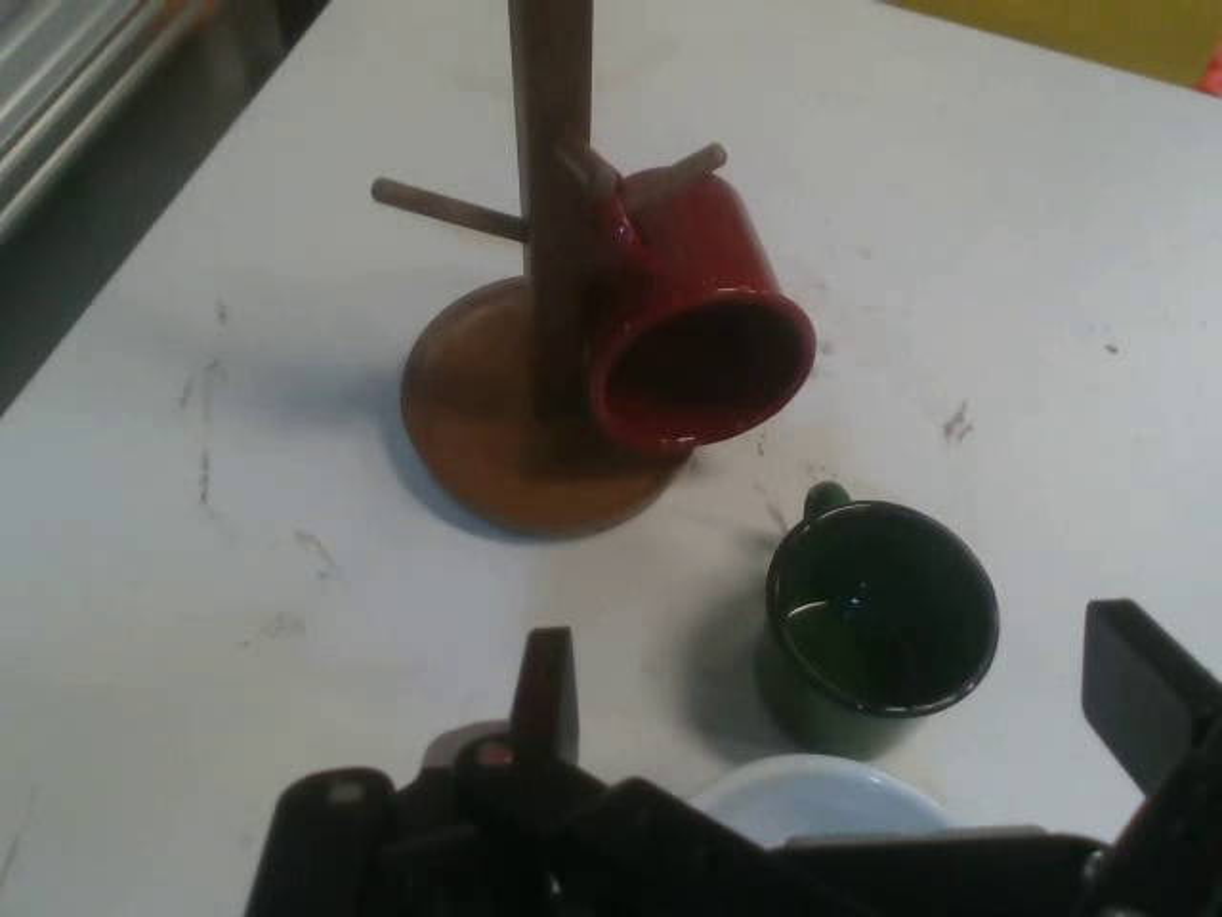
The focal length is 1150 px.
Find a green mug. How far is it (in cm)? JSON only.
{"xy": [883, 614], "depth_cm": 48.7}
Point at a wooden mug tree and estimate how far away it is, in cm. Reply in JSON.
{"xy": [547, 285], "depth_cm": 46.8}
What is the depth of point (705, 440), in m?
0.520
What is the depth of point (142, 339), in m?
0.577
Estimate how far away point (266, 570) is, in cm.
51.5
